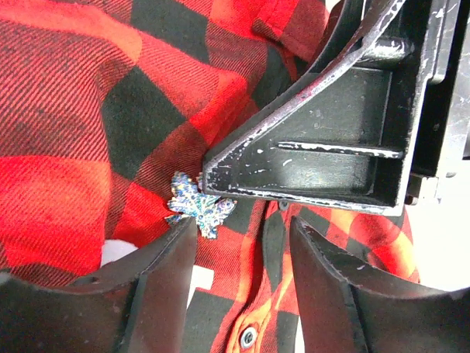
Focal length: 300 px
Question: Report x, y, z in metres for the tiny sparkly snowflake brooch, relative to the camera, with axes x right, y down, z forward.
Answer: (-0.015, 0.013, 0.160)

